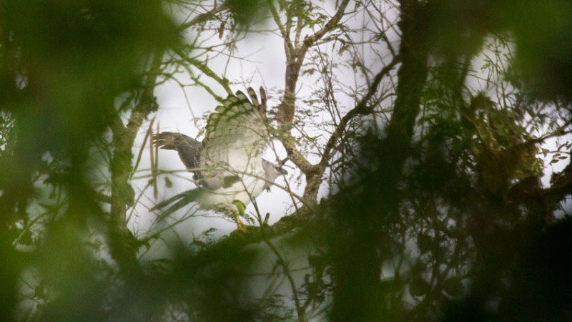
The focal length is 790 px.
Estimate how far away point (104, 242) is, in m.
4.07
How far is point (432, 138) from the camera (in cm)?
435.2
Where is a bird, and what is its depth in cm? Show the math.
Location: (226, 158)
Endpoints: (163, 217), (263, 89)
Size in pixels = √((263 - 163)² + (217 - 89)²) = 162 px
Actual size ≈ 102.0 cm
Distance from the camera = focal length · actual size / size in pixels = 790 · 102.0 / 162 = 497.4 cm
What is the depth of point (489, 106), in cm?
452.3
